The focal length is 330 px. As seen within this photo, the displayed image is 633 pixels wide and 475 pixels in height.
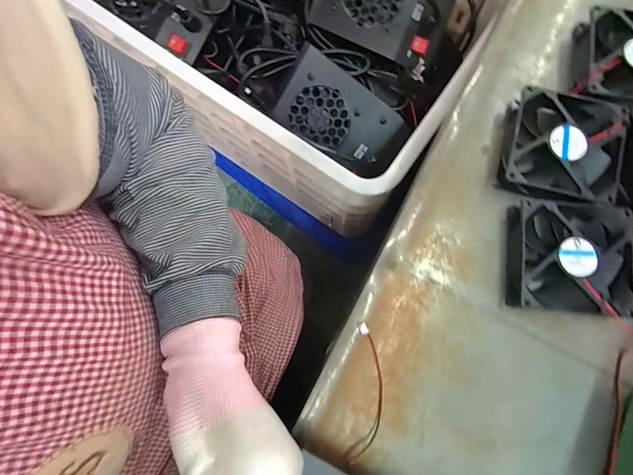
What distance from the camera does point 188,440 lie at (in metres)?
0.175

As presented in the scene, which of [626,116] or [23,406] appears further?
[626,116]

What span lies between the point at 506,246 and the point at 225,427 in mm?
268

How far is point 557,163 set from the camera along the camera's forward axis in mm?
286

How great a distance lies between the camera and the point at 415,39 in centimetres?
50.8

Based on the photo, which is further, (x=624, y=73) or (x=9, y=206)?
(x=624, y=73)

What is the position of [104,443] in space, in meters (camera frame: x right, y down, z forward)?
(-0.122, 0.119, 0.193)

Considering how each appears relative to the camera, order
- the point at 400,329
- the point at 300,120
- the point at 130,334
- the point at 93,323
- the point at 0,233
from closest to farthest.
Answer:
the point at 0,233, the point at 93,323, the point at 130,334, the point at 400,329, the point at 300,120

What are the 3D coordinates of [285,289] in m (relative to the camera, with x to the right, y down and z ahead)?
(-0.039, 0.068, 0.428)

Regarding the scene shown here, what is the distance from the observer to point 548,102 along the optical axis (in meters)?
0.300

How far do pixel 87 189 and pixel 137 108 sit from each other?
65mm

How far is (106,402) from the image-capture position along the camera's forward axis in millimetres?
187

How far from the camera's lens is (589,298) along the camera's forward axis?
0.865 feet

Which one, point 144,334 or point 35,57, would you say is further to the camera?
point 144,334

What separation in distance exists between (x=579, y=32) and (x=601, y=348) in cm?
31.0

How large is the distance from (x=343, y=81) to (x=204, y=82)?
0.607 feet

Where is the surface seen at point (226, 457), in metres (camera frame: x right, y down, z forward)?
(-0.046, 0.114, 0.172)

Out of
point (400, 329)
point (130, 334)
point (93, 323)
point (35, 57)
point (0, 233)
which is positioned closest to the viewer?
point (0, 233)

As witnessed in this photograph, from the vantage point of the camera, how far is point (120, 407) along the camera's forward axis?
0.197m

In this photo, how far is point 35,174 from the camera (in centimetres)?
14.8

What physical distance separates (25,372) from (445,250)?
28.8 cm

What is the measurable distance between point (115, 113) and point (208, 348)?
0.145m

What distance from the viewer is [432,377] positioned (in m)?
0.274
